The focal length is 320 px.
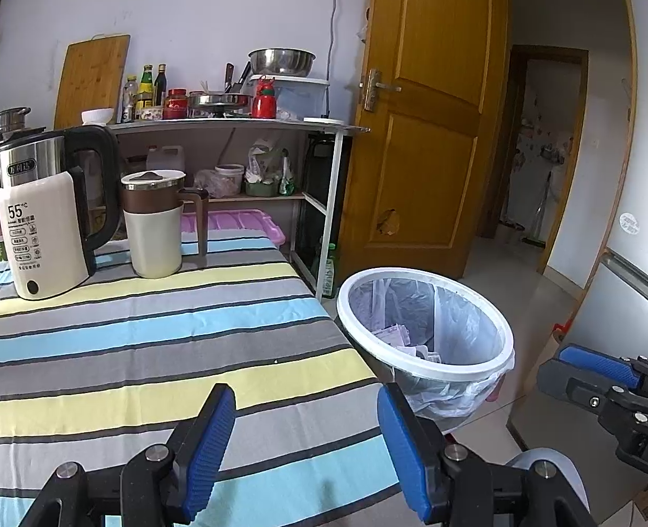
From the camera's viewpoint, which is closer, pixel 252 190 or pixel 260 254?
pixel 260 254

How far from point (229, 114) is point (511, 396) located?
140.8 centimetres

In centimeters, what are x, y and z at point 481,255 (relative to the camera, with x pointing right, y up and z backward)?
(124.2, 9.5, -233.0)

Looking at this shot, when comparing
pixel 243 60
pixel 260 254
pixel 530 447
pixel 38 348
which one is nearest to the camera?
pixel 38 348

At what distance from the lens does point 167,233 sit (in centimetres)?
38.2

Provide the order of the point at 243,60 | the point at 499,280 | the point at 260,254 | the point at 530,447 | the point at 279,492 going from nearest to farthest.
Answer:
the point at 279,492
the point at 260,254
the point at 530,447
the point at 243,60
the point at 499,280

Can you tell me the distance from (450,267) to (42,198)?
5.827ft

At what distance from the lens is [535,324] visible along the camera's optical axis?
58.71 inches

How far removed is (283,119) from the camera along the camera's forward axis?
100.4cm

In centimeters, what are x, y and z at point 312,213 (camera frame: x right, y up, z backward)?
(-5.0, 22.0, -141.4)

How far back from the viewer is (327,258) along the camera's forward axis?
1.299 m

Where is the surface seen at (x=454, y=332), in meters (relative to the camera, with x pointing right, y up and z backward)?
(0.210, -0.105, -0.477)

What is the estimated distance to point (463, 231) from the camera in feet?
5.337

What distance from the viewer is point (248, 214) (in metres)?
1.288

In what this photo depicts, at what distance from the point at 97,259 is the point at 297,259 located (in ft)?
3.911

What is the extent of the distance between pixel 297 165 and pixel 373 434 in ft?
4.532

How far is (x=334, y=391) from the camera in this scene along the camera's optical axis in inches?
10.34

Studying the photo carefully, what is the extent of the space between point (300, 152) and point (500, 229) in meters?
2.382

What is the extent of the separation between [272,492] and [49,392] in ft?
0.721

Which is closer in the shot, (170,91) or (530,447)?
(530,447)

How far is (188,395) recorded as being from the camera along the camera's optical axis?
0.232 meters

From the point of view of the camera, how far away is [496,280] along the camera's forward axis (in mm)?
1936

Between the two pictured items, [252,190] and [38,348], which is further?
[252,190]
